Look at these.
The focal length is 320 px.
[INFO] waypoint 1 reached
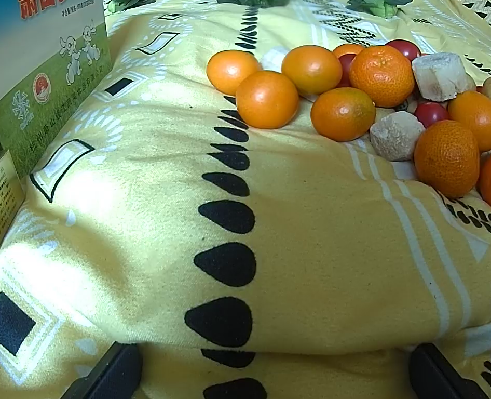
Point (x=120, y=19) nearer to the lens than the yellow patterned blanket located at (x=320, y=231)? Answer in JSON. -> {"answer": false}
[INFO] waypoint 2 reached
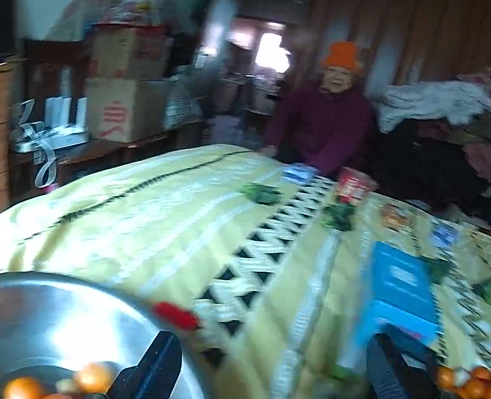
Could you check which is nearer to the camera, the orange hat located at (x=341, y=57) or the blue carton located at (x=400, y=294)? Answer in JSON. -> {"answer": "blue carton"}
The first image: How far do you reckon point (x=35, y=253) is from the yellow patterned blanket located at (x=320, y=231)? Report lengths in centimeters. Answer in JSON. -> {"answer_cm": 10.4}
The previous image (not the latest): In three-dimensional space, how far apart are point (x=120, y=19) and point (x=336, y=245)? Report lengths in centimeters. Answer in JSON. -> {"answer_cm": 46.0}
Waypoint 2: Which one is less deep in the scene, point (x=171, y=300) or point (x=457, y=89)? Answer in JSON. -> {"answer": "point (x=171, y=300)"}
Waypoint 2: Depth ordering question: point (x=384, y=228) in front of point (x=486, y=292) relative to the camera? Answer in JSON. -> {"answer": false}
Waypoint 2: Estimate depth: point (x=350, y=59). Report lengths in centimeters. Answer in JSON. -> {"answer_cm": 136.6}
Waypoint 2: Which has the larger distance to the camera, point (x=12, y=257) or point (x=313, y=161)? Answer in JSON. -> {"answer": "point (x=313, y=161)"}
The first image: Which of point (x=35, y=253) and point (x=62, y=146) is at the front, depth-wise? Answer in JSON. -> {"answer": "point (x=35, y=253)"}
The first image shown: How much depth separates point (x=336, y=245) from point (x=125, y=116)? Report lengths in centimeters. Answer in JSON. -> {"answer_cm": 7.0}
